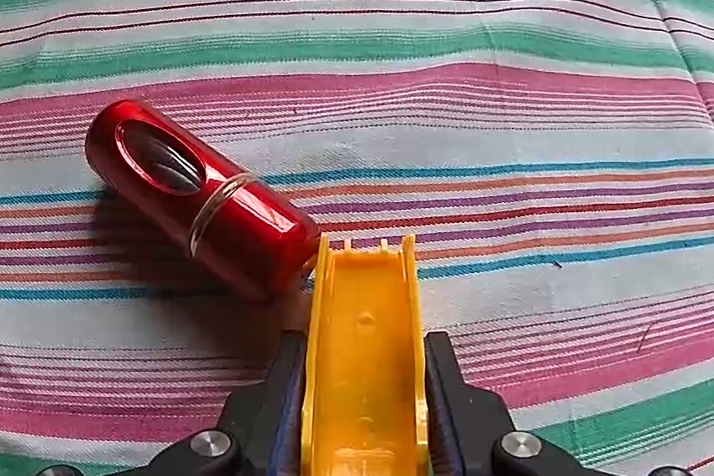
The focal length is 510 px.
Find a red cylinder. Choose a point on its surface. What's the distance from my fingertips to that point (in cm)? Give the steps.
Where the fingertips would meet: at (367, 351), depth ~ 12.9 cm
Red cylinder: at (200, 200), depth ~ 11.6 cm
Forward = object depth - fingertip depth = 11.6 - 12.9 = -1.3 cm
Right of the fingertips ~ -3.9 cm
Down from the fingertips ~ -3.9 cm
Straight-line distance = sqrt(forward**2 + right**2 + down**2) = sqrt((-1.3)**2 + (-3.9)**2 + (-3.9)**2) = 5.7 cm
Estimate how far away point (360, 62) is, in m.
0.168
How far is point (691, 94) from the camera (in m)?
0.179
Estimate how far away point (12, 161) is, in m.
0.139
